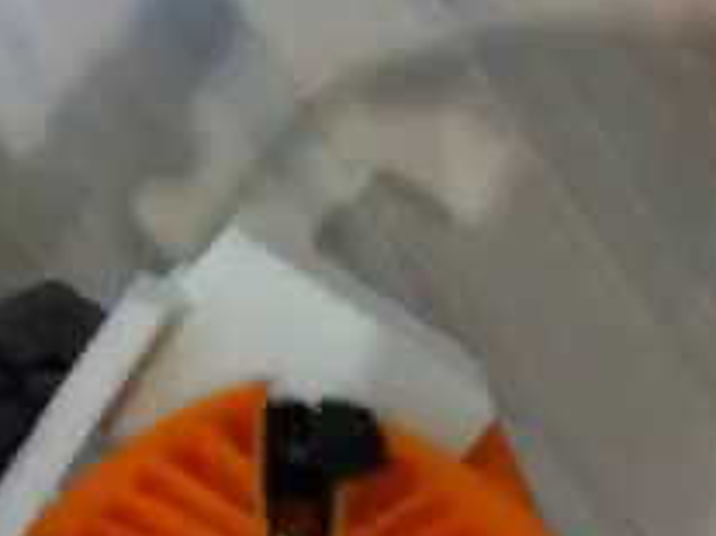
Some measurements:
the holder located at column 274, row 295 depth from viewpoint = 0.202 metres.
the spot at pixel column 610, row 271 depth from viewpoint = 0.364 metres.
the spot at pixel column 91, row 181 depth from viewpoint = 0.379 metres.
the spot at pixel column 475, row 288 z-depth = 0.369 metres.
Euclidean the holder located at column 274, row 295–the spot at pixel column 309, row 191 = 0.171 metres.
Distance (the spot at pixel column 95, row 195, the spot at pixel column 610, row 271) = 0.153 metres.
the spot at pixel column 309, row 191 depth estimate = 0.371 metres.
depth of the spot at pixel column 70, row 146 = 0.378 metres.
